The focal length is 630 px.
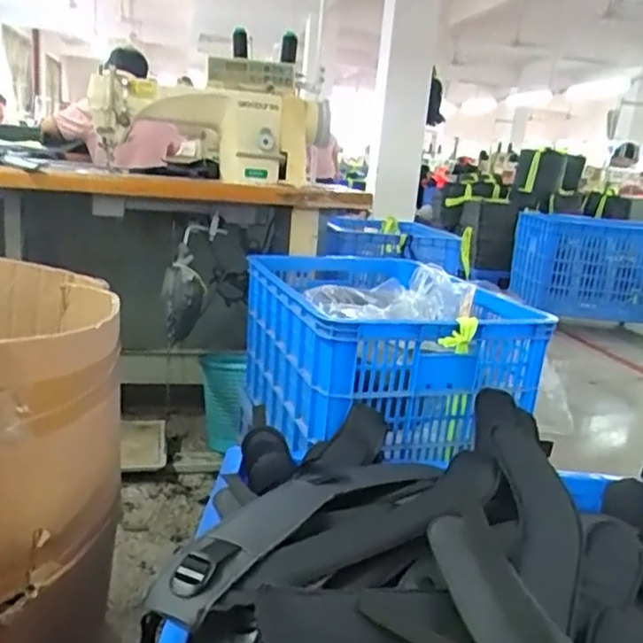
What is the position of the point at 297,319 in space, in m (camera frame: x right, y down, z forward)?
(-0.042, -0.004, 1.073)

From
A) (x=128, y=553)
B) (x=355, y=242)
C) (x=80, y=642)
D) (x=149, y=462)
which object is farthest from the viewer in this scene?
(x=355, y=242)

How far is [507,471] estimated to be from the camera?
806 millimetres

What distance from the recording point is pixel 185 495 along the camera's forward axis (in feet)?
4.984

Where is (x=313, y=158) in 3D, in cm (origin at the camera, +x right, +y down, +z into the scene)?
(-2.0, -44.2, 170.8)

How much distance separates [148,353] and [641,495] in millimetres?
1334

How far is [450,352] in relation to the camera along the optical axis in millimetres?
988

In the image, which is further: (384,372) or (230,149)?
(230,149)

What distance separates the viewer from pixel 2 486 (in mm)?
604

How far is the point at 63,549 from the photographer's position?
68.0 centimetres

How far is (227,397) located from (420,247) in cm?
81.4

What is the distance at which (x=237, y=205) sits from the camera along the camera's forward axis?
146.2cm

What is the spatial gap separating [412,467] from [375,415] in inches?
3.57

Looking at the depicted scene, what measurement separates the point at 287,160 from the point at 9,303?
2.472 feet

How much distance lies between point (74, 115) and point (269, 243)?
134.5cm

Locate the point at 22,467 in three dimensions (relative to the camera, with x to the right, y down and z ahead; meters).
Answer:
(-0.296, 0.145, 0.622)

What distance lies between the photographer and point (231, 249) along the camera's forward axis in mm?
1769

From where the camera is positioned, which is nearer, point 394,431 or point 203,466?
point 394,431

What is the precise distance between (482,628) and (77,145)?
2.410m

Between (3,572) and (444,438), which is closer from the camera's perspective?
(3,572)

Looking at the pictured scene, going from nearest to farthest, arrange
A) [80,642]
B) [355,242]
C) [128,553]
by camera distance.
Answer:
[80,642], [128,553], [355,242]

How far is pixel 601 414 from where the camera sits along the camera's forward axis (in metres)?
2.435

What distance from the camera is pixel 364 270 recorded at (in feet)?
4.828
